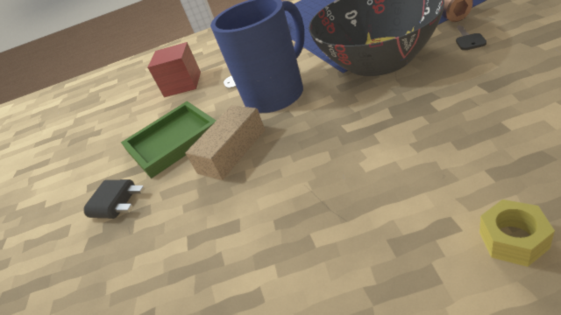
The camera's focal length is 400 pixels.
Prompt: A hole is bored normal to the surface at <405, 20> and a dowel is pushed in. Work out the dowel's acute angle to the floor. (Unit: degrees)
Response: 36°

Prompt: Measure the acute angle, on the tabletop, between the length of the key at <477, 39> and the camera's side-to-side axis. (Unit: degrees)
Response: 89°

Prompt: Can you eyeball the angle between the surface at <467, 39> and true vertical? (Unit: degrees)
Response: 90°

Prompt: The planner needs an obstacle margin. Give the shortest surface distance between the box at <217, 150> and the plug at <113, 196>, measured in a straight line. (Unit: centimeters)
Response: 4.9 cm

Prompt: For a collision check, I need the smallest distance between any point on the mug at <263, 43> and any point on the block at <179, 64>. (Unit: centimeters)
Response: 8.0 cm

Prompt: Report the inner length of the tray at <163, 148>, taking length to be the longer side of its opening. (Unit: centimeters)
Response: 7.4 cm

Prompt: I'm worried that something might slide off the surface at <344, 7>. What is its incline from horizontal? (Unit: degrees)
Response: 71°

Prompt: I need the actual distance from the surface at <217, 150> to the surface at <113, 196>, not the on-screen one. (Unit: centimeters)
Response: 10.4 cm

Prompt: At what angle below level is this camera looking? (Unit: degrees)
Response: 39°

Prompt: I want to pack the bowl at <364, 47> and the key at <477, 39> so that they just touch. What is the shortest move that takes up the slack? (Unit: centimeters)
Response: 3.2 cm

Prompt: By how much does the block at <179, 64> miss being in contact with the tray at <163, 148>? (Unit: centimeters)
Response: 4.8 cm

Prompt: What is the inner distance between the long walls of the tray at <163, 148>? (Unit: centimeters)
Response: 5.9 cm

